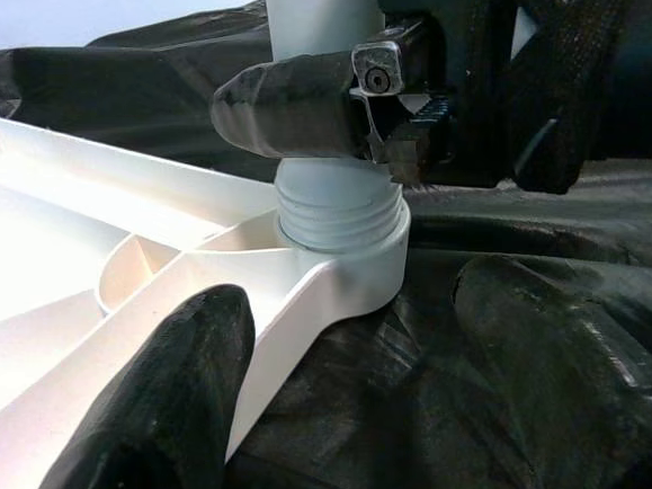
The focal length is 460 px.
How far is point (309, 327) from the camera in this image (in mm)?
148

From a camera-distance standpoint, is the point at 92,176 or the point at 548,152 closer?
the point at 548,152

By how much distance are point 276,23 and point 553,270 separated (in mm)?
131

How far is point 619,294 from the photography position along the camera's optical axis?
159mm

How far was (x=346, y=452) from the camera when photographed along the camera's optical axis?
128mm

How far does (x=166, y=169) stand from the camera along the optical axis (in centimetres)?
20.3

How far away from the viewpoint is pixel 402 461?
124 millimetres

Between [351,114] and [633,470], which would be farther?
[351,114]

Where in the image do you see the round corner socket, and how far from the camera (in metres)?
(341,257), 0.150 metres

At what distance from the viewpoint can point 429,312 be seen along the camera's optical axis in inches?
6.50

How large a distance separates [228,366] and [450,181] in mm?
69

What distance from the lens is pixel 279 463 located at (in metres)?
0.126

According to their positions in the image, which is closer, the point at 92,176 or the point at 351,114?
the point at 351,114

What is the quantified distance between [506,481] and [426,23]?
0.112 metres

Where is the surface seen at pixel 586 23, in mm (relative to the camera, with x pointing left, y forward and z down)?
(-46, 80, -39)

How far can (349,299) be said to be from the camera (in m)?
0.159

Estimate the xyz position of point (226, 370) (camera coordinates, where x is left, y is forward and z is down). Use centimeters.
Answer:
(1.7, 7.8, 2.1)
